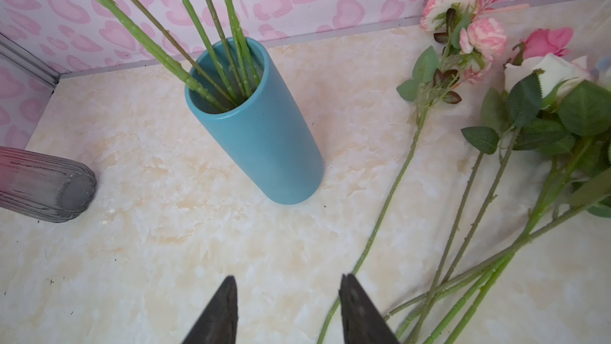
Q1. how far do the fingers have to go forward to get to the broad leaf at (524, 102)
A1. 20.9cm

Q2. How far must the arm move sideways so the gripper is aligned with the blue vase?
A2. Left by 1.6cm

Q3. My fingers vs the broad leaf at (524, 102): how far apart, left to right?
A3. Right by 27.6cm

